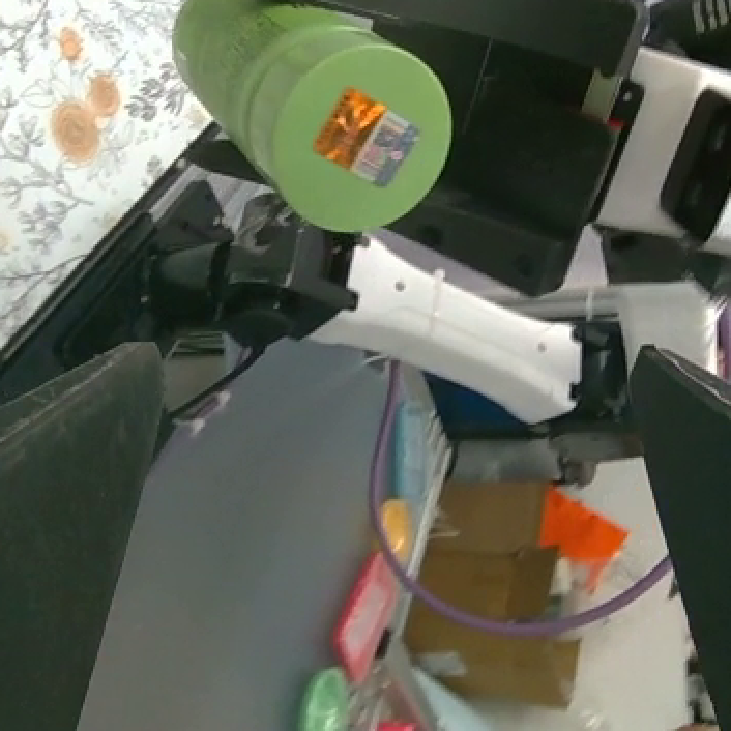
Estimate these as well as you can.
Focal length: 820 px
Say whether the green pill bottle is left of the gripper. Yes or no?
yes
Distance from the jaw tips to the green pill bottle along the approach axis in mm? Use a full sentence.
The along-axis distance from the fingertips to the green pill bottle works out to 72mm.
